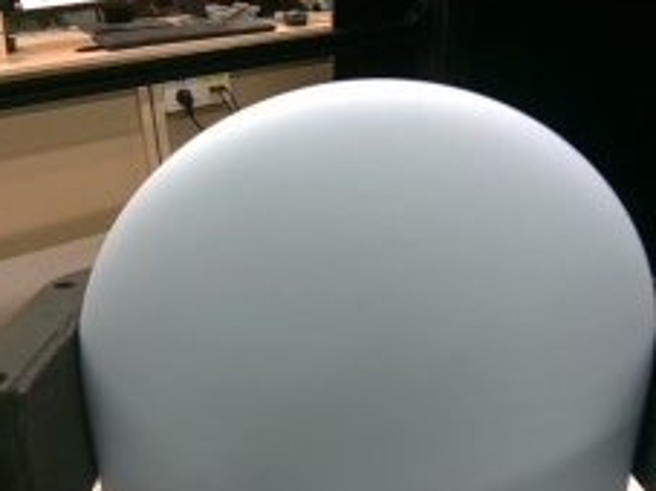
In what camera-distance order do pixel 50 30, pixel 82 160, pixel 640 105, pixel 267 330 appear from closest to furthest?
pixel 267 330
pixel 640 105
pixel 82 160
pixel 50 30

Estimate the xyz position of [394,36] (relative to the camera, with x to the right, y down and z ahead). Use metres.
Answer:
(0.130, -0.411, 1.245)

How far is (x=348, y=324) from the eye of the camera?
71 mm

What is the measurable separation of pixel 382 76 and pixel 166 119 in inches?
21.51

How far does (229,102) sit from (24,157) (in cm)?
50.6

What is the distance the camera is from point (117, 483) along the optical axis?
8.1cm

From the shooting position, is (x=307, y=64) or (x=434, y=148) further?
(x=307, y=64)

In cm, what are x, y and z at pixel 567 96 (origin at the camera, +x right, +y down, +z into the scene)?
(42.0, -26.1, 112.3)

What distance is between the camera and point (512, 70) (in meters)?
1.193

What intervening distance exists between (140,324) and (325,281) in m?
0.023

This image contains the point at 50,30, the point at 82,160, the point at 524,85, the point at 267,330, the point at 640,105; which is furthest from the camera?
the point at 50,30

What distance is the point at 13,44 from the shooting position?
147.5 cm

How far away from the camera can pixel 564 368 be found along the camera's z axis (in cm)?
7.5

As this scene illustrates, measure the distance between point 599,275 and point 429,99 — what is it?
30mm

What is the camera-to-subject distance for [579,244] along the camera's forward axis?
77 millimetres

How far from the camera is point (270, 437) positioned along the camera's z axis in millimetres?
72

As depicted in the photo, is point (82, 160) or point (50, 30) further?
point (50, 30)

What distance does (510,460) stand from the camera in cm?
7.4

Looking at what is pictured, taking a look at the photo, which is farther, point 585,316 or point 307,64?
point 307,64

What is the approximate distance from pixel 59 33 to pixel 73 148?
18.38 inches

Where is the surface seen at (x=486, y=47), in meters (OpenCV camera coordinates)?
(0.304, -0.380, 1.225)

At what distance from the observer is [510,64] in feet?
3.918

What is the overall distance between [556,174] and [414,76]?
4.291ft
